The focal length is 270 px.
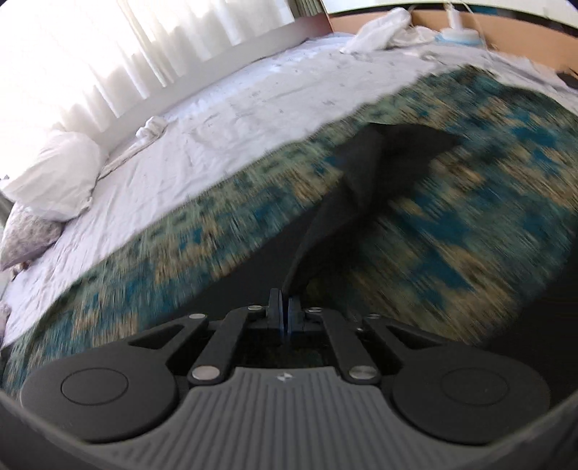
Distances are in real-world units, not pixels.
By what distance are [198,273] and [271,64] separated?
107.0cm

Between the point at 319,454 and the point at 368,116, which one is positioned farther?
the point at 368,116

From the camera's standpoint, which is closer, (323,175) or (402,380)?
(402,380)

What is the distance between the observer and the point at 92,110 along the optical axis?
42.73 inches

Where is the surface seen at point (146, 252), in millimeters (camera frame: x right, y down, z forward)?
(-222, 37, 392)

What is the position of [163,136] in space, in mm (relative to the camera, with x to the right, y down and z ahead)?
(-464, -353, 909)

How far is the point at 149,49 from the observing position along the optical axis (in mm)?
1042

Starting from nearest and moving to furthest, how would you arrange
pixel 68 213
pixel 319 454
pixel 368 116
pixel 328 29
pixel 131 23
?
pixel 319 454
pixel 368 116
pixel 68 213
pixel 131 23
pixel 328 29

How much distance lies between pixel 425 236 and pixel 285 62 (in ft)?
3.426

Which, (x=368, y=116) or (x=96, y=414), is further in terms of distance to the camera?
(x=368, y=116)

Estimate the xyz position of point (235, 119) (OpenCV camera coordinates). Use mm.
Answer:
(-132, -289, 665)

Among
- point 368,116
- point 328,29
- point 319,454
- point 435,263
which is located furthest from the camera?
point 328,29

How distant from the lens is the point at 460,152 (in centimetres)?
26.5

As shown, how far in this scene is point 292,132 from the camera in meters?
0.475

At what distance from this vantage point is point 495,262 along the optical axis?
176 mm

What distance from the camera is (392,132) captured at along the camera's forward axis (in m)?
0.296

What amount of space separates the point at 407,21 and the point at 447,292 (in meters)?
0.915

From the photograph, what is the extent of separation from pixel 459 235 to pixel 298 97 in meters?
0.526

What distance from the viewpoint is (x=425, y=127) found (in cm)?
30.2

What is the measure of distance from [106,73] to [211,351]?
1.588m

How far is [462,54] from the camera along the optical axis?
1.454 feet

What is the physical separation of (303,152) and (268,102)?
1.117 ft

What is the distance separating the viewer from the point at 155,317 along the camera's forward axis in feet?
0.953
